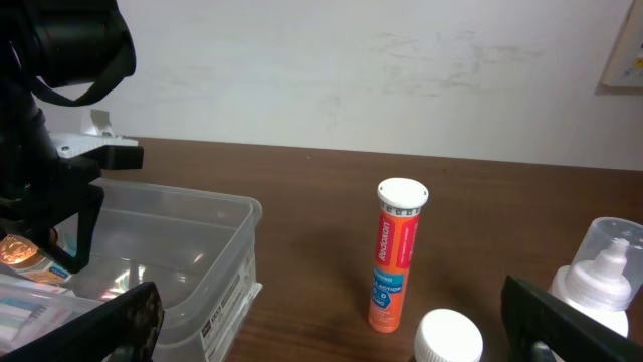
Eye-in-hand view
Input: For pointing straight at the white cap @ column 447, row 336, is the needed shift up or down in the camera frame? Reply in plain English.
Output: To be aimed dead at the white cap @ column 447, row 336, I should move in my camera view down.
Input: On which side, left or right, of the fingers is the container @ column 403, row 194? Reply in plain English.
Output: With the gripper as reference, the container @ column 403, row 194 sits to the right.
Input: need to line the fingers up with the white bottle @ column 597, row 283, which way, left or right? Reply in plain English.
Output: With the gripper as reference, the white bottle @ column 597, row 283 sits to the right.
Input: How far ahead along the tool axis is the white cap @ column 447, row 336 from the TCP? I need it in metres. Reply in plain English.
Output: The remaining forward travel before the fingers are even with the white cap @ column 447, row 336 is 0.036 m.
Input: Would the hand remain short of the container @ column 403, row 194 following a 0.18 m forward move along its axis? True or false?
Output: False.
Input: In order to align with the white cap @ column 447, row 336, should the arm translate left or right? Reply in plain English.
Output: Relative to my fingers, the white cap @ column 447, row 336 is on my right.
Input: How far past the fingertips, in the pointing direction, is the white bottle @ column 597, row 283? I need it in metres. Reply in plain English.
Output: Along the tool axis, the white bottle @ column 597, row 283 sits beyond the tool tip by 0.070 m.
